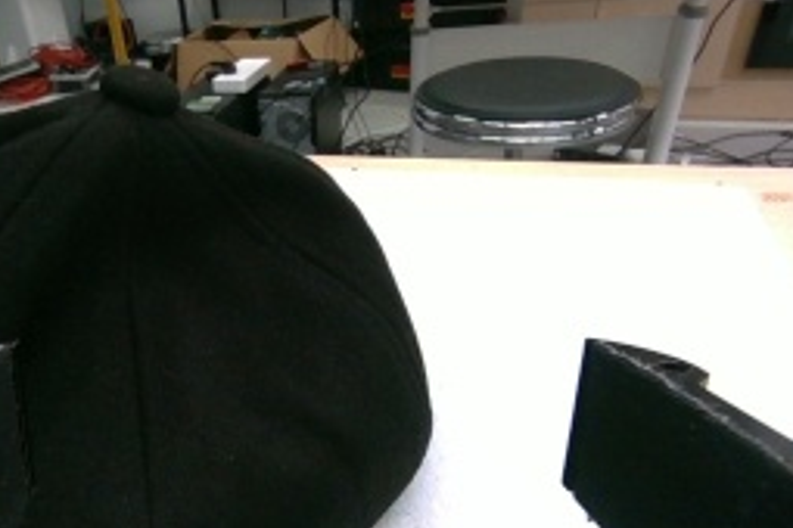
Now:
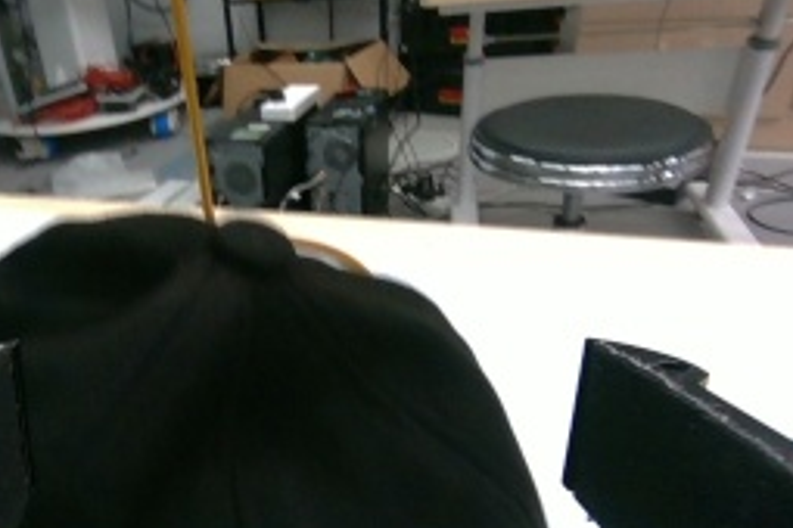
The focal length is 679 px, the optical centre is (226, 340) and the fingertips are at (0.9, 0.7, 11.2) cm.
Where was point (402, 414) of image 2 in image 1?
[283, 243]
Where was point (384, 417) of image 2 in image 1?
[266, 245]
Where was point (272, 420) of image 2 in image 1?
[162, 244]
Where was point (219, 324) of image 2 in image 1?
[106, 148]
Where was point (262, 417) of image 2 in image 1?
[154, 240]
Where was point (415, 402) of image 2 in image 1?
[295, 233]
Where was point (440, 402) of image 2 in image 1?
[318, 235]
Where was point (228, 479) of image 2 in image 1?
[122, 294]
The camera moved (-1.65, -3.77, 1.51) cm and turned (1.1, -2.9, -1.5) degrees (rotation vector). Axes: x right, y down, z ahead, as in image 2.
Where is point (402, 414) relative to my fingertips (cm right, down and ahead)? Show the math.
Match in image 1: (283, 243)
Lens distortion: small
Without the rotation = (283, 243) rotated by (-1.1, 2.9, 1.5) degrees = (320, 258)
Shift in y = 258 - 414 = -156 px
Pixels from centre = 258 - 340 = -82 px
Depth = (focal length * move down - pixels from centre * move ahead) / shift = (679 * (-3.77) - (-82) * 1.51) / (-156) = (-2559.83 - (-123.82)) / (-156) = -2436.01 / (-156) = 15.6 cm
Right of the camera = (x - centre x) * depth / focal length = (402 - 226) * 15.6 / 679 = 4.0 cm
Down from the camera = (y - centre y) * depth / focal length = (414 - 340) * 15.6 / 679 = 1.7 cm
Offset = (right, down, depth) - fingertips = (4.0, 1.7, 15.6) - (0.9, 0.7, 11.2) = (3.1, 1.0, 4.4) cm
If I closed now, would that point be between the fingertips? no
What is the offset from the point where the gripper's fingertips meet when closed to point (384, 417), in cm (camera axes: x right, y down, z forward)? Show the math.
Match in image 1: (266, 245)
Lens distortion: small
Without the rotation = (266, 245) rotated by (-1.1, 2.9, 1.5) degrees = (303, 259)
Shift in y = 259 - 417 = -158 px
Pixels from centre = 259 - 340 = -81 px
Depth = (focal length * move down - pixels from centre * move ahead) / shift = (679 * (-3.77) - (-81) * 1.51) / (-158) = (-2559.83 - (-122.31)) / (-158) = -2437.52 / (-158) = 15.4 cm
Right of the camera = (x - centre x) * depth / focal length = (384 - 226) * 15.4 / 679 = 3.6 cm
Down from the camera = (y - centre y) * depth / focal length = (417 - 340) * 15.4 / 679 = 1.7 cm
Offset = (right, down, depth) - fingertips = (3.6, 1.7, 15.4) - (0.9, 0.7, 11.2) = (2.7, 1.0, 4.2) cm
If I closed now, would that point be between the fingertips? no
